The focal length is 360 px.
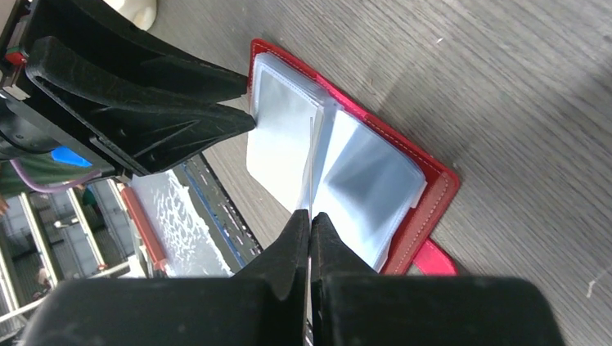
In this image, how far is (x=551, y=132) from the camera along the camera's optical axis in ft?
0.393

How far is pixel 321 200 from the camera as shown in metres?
0.225

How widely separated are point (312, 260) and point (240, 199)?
27.7 centimetres

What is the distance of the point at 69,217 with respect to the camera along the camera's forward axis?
3.688 m

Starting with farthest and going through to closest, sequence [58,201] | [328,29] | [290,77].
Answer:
[58,201]
[290,77]
[328,29]

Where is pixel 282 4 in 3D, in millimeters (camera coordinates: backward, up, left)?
(-210, 100, 14)

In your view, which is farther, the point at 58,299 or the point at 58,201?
the point at 58,201

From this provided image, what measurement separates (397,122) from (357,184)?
43 mm

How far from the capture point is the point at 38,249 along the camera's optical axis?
3.476m

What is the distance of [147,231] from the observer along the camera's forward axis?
809 mm

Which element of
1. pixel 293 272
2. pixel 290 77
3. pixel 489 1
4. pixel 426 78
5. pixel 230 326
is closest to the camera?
pixel 230 326

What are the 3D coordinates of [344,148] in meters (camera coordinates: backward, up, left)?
(-0.196, 0.014, -0.022)

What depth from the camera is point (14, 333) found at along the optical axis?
3.117 metres

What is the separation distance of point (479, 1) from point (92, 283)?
143 millimetres

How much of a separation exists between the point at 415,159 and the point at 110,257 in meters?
4.100

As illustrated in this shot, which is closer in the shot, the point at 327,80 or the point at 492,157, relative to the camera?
the point at 492,157

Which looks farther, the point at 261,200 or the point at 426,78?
the point at 261,200

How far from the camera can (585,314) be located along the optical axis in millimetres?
130

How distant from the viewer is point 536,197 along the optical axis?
0.131 m

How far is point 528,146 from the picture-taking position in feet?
0.418

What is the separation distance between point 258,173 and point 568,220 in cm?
19.6

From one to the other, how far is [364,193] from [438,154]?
4.9 centimetres

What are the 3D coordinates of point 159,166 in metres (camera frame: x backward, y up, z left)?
(-0.241, 0.004, 0.099)
